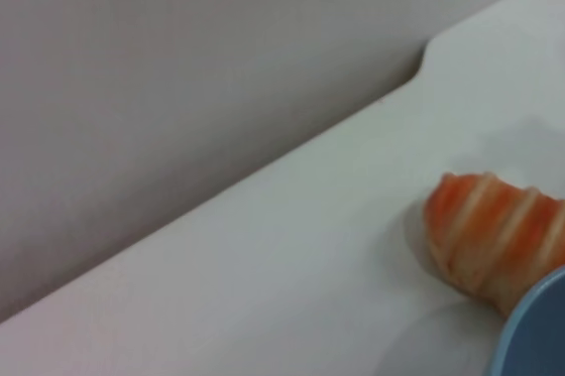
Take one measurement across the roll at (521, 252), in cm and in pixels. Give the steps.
Physical size ≈ 5.6 cm
Endpoints: (495, 306), (549, 196)
Size in pixels = √((549 − 495)² + (306 − 196)²) = 123 px
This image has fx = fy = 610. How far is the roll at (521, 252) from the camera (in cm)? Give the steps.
Distance from the camera = focal length × physical size / size in pixels = 610 × 5.6 / 123 = 27.8 cm
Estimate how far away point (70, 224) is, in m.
0.293
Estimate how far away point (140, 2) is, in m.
0.247
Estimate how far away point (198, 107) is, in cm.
30.7
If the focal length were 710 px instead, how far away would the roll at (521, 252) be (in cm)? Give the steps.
Distance from the camera = focal length × physical size / size in pixels = 710 × 5.6 / 123 = 32.3 cm
